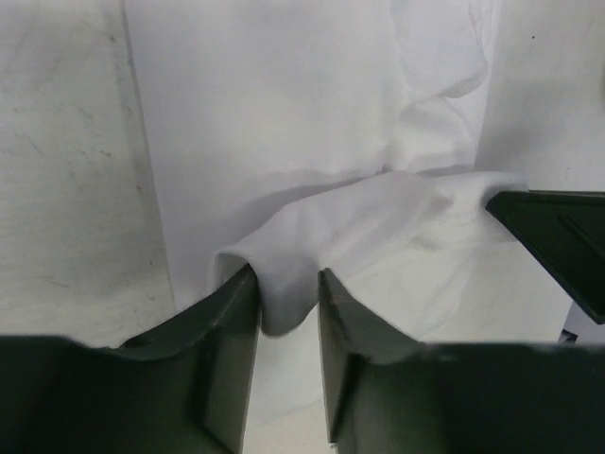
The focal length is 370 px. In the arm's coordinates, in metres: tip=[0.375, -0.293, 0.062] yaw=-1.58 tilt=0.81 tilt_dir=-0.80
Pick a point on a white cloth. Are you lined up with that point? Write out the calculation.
White cloth: at (297, 113)
Spot straight below the gripper: (279, 268)
Error right in the picture ≈ 0.032 m
Error up in the picture ≈ 0.058 m
Picture right, in the arm's axes = (cos(yaw), sin(yaw)) = (cos(-1.58), sin(-1.58)) = (-0.009, -1.000)
Picture up, in the arm's axes = (-sin(yaw), cos(yaw)) = (1.000, -0.009)
Move = error right · picture right + error up · picture up = 0.032 · (-0.009, -1.000) + 0.058 · (1.000, -0.009) = (0.058, -0.033) m
New position = tip + move = (0.375, -0.293) + (0.058, -0.033) = (0.433, -0.326) m
Length of the move = √(0.058² + (-0.033)²) = 0.067 m
Lined up (within 0.02 m)? 0.067 ≥ 0.02, so no
